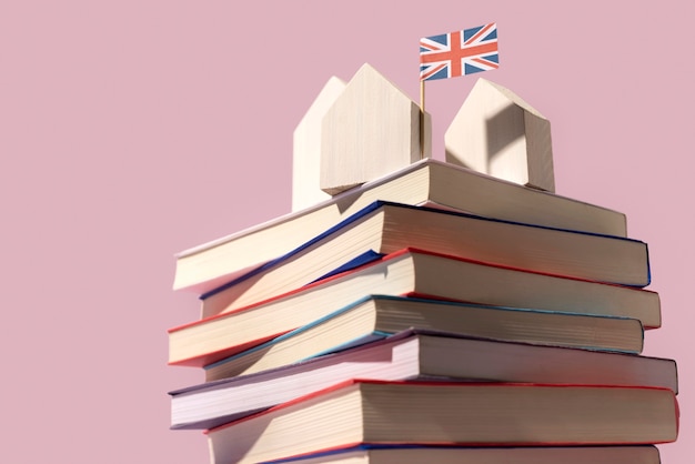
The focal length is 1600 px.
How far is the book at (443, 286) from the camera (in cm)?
69.1
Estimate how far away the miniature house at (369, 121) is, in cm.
70.3
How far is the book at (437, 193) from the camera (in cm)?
71.7
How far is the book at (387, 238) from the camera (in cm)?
69.5
